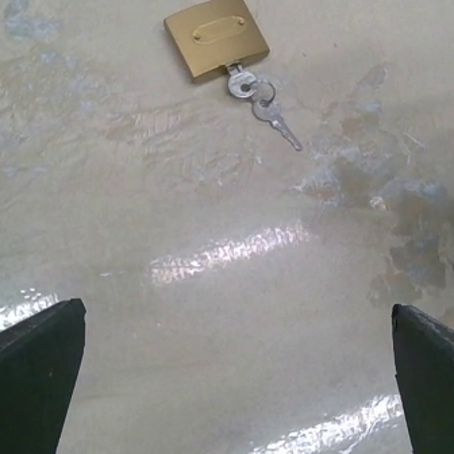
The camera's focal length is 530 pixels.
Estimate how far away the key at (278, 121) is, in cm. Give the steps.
True span ≈ 4.4 cm
Opposite edges: (255, 98), (302, 145)
Span in the image = √((302 - 255)² + (145 - 98)²) = 66 px
Distance from the camera = focal length × true span / span in the image = 530 × 4.4 / 66 = 35.3 cm
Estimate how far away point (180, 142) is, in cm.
33.7
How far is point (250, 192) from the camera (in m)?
0.34
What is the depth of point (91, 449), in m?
0.29
